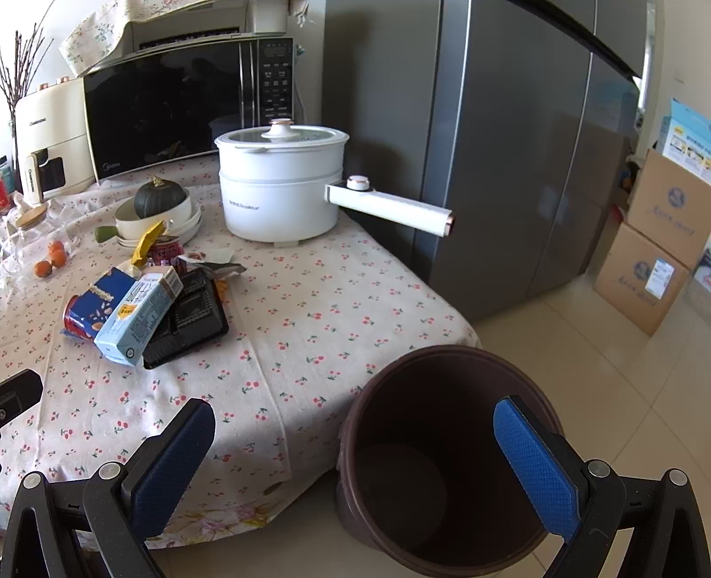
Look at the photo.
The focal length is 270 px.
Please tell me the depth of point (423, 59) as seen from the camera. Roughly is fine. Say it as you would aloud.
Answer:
Eighteen inches.
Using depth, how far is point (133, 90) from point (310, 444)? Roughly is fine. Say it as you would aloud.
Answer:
Twenty-seven inches.
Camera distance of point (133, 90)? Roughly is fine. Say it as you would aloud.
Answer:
Seventeen inches.
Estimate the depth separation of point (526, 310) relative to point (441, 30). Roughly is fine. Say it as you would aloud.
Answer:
Twenty-one inches.
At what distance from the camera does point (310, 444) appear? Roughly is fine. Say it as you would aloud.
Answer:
Thirteen inches.
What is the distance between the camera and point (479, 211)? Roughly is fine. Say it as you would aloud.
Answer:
Twenty-three inches.
